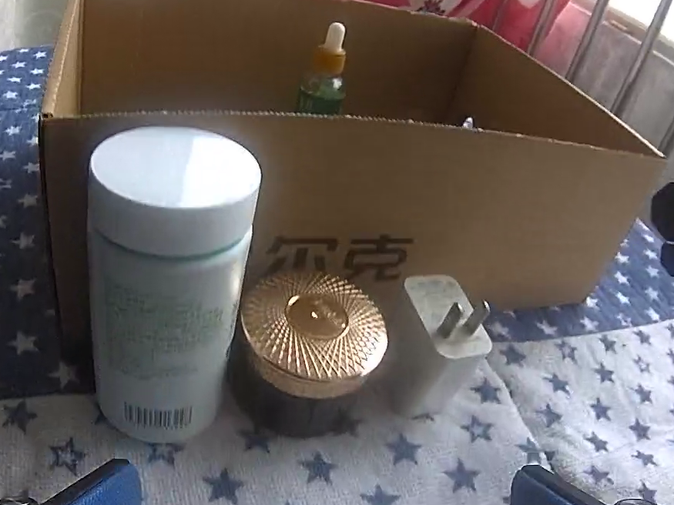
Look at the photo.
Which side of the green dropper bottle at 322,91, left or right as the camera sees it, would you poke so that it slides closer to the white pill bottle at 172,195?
right
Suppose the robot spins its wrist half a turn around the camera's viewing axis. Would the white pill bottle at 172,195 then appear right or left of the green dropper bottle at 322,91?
right
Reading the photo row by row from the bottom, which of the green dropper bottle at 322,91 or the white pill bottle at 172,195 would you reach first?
the white pill bottle
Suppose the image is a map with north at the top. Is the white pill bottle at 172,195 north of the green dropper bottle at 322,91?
no
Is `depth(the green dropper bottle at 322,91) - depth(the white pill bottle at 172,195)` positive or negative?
positive
